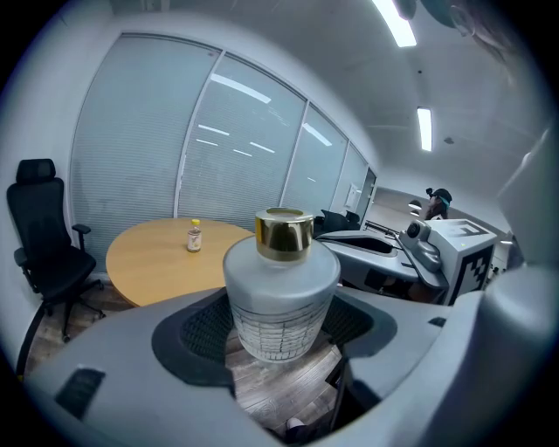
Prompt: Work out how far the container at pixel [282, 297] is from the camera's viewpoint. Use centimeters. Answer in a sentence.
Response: From the viewpoint of this photo, the container at pixel [282, 297] is 5.1 cm away.

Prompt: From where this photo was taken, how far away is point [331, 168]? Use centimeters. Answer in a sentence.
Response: Along the camera's viewing axis, point [331, 168] is 190.9 cm out.

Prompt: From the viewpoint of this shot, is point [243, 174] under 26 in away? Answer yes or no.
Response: No

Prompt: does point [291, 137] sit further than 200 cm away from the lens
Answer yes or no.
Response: No

